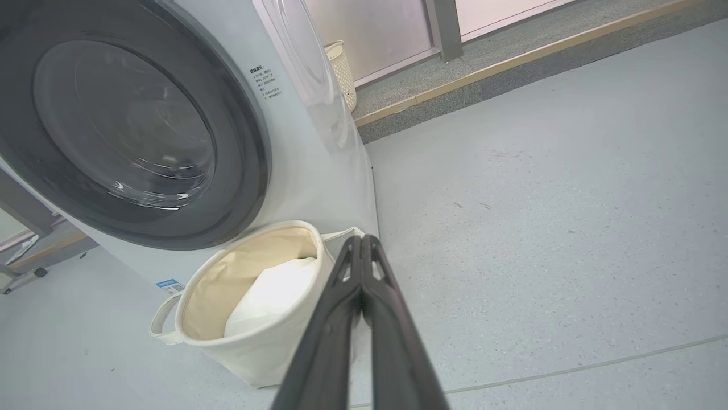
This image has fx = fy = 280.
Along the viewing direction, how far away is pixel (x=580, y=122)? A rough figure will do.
about 80 centimetres

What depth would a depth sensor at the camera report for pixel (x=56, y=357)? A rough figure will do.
about 95 centimetres

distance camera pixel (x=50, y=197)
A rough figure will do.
about 49 centimetres

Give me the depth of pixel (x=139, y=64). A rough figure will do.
about 40 centimetres

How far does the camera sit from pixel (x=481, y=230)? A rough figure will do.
about 65 centimetres

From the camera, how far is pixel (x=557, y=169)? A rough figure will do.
about 70 centimetres

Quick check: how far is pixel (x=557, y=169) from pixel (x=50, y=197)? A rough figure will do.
about 108 centimetres

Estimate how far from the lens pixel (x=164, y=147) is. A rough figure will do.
about 51 centimetres

